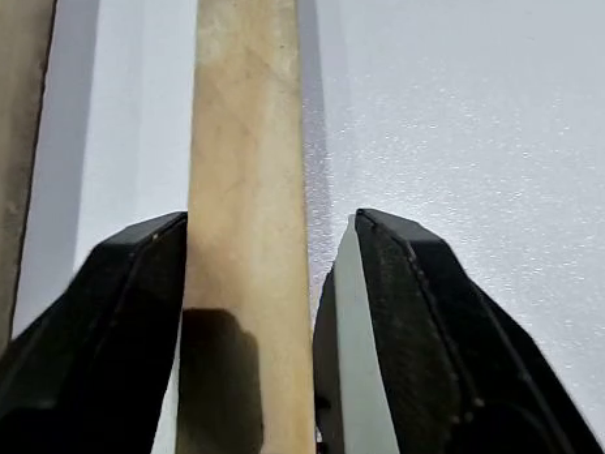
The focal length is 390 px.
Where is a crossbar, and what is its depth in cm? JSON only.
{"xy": [249, 102], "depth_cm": 10.2}
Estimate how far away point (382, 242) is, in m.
0.080
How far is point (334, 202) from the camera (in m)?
0.111
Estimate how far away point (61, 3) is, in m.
0.138
